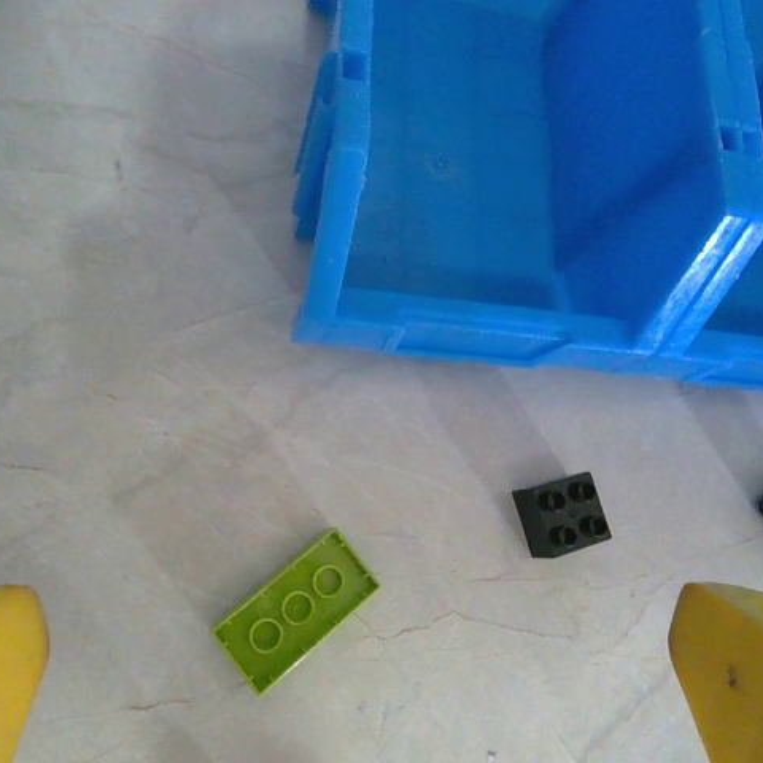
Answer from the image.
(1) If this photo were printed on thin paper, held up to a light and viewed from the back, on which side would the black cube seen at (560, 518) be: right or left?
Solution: left
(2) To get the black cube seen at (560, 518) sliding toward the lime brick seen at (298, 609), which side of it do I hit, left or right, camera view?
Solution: right
